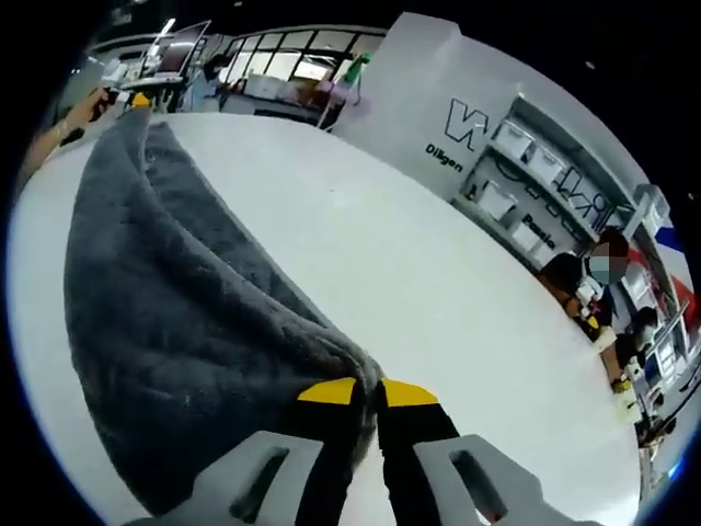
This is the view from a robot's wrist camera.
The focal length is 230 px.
In the depth comparison of the spot at pixel <382, 320> and the spot at pixel <528, 194>, the closer one is the spot at pixel <382, 320>.
In the depth comparison of the spot at pixel <489, 302> and the spot at pixel <472, 166>, the closer one is the spot at pixel <489, 302>.
The straight-line distance between the spot at pixel <472, 166> and the spot at pixel <489, 302> is 230 centimetres.
Behind the spot at pixel <526, 295>, at a greater camera distance, sits the spot at pixel <521, 183>, by 139 centimetres.
Measured from the camera, the spot at pixel <429, 203> is 65 centimetres away.
Going straight from the spot at pixel <528, 194> to the spot at pixel <521, 183> covers 13 centimetres.
